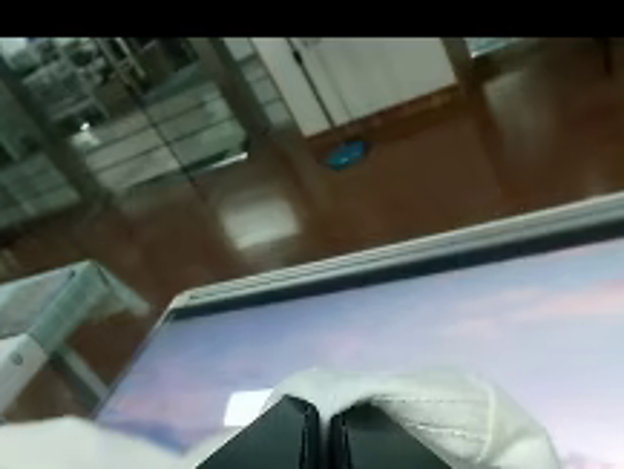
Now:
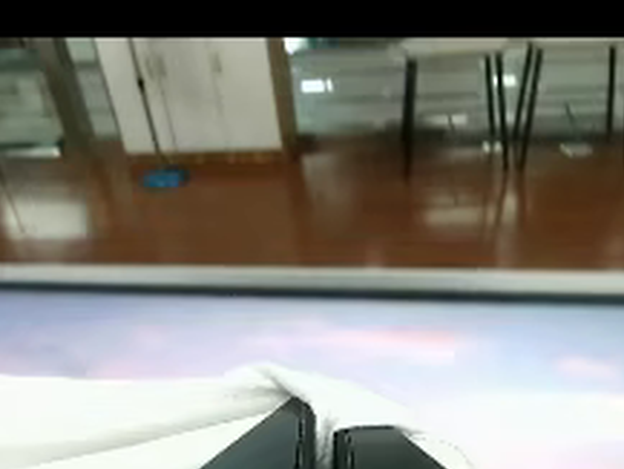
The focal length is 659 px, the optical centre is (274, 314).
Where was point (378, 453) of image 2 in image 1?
on the gripper
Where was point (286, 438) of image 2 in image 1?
on the gripper
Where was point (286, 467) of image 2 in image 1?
on the gripper
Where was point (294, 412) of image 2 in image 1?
on the gripper
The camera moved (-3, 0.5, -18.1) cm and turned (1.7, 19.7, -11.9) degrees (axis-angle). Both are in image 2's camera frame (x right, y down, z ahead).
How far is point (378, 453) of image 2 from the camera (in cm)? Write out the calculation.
Same point in image 1: it moves with the camera, so can't triangulate
Depth ≈ 13.0 cm
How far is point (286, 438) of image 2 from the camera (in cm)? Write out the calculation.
Same point in image 1: it moves with the camera, so can't triangulate
Depth ≈ 13.7 cm
